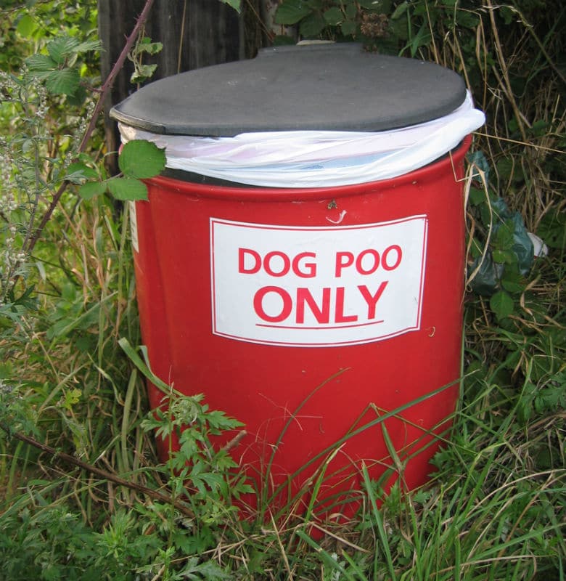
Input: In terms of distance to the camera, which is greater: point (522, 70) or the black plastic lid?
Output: point (522, 70)
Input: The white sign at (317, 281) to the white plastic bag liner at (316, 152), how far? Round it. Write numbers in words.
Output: seventeen centimetres
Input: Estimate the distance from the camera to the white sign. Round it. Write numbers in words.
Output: one hundred forty-one centimetres
